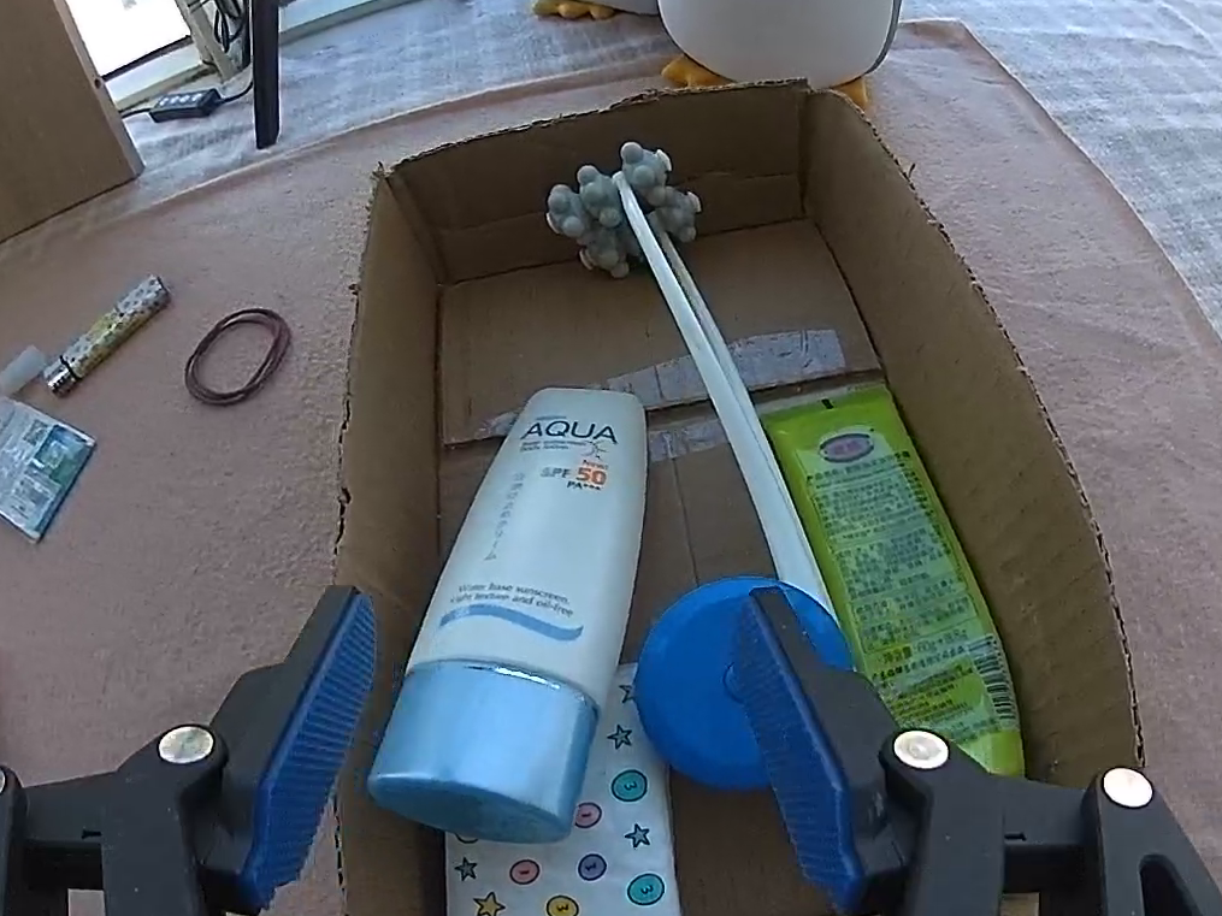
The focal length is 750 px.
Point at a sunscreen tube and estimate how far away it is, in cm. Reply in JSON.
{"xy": [517, 652], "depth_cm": 14.8}
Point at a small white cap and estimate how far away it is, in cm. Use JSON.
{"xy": [28, 364], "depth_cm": 33.6}
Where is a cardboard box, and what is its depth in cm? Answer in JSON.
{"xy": [831, 277], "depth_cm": 25.9}
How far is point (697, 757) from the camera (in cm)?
14.5
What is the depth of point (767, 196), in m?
0.27
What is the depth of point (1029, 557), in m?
0.16
